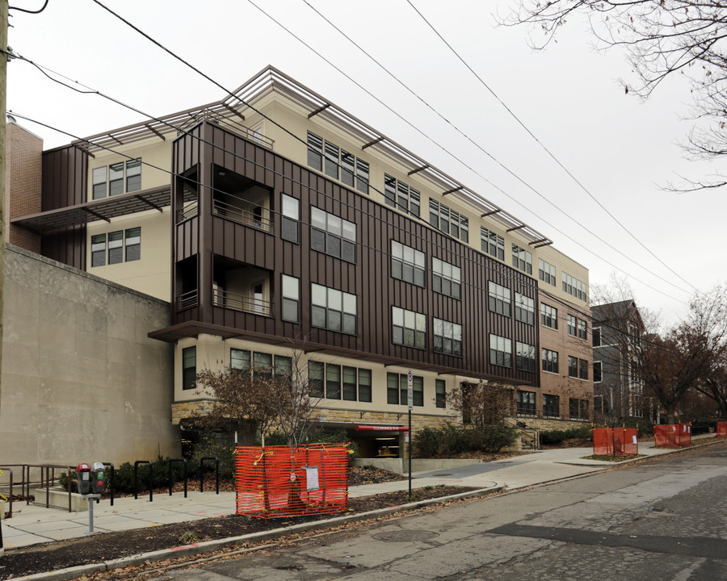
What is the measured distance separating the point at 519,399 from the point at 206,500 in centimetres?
3241

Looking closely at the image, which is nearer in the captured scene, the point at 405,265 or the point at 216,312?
the point at 216,312

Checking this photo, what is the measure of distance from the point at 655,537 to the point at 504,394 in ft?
81.0

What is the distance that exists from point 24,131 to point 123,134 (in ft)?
17.8

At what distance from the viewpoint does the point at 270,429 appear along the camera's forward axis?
23.2 metres

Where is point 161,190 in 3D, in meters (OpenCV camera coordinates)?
(-8.15, -4.07, 26.50)

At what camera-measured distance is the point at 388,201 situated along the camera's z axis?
109 feet

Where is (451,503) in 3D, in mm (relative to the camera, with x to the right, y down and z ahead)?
(2049, 4995, 15312)

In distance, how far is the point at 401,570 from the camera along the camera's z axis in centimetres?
838

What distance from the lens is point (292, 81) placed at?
26.7 meters

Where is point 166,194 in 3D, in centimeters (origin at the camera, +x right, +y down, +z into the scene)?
(-810, -398, 2698)

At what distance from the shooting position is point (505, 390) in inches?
1401

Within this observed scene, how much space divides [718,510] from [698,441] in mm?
31109

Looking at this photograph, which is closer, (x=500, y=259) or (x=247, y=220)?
(x=247, y=220)

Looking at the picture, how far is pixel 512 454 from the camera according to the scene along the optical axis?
1188 inches

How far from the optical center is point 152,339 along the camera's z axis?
24250 mm

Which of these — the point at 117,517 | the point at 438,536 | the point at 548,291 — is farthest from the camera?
the point at 548,291

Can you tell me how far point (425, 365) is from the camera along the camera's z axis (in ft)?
111

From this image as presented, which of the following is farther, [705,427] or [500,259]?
[705,427]

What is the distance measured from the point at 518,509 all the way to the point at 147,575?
308 inches

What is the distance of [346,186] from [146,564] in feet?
75.3

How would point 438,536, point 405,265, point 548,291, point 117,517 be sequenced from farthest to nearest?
point 548,291
point 405,265
point 117,517
point 438,536

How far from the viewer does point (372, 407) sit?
100ft
